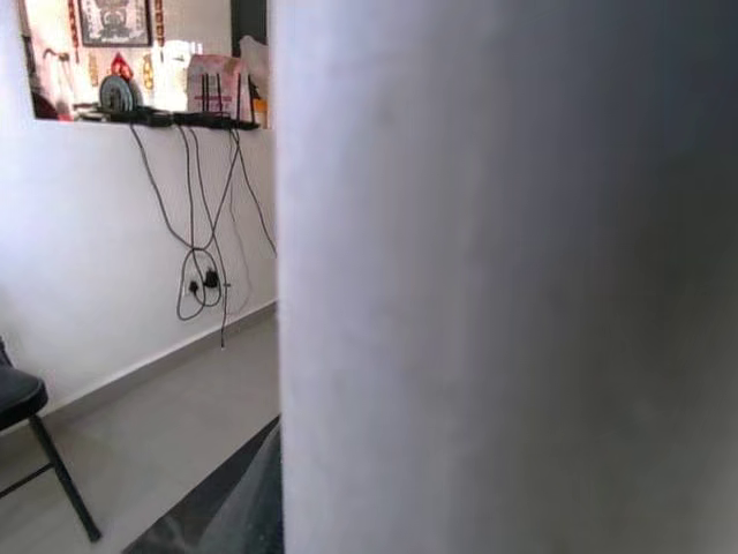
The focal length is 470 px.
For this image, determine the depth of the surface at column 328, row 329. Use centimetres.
4.7 cm

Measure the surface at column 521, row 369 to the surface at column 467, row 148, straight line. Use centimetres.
2.0 cm

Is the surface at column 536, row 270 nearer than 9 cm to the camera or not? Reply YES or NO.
YES

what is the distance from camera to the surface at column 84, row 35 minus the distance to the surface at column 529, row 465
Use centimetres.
106.1 cm

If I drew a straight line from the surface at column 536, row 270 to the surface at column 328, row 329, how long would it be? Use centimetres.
2.1 cm

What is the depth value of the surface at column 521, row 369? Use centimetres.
4.3 cm

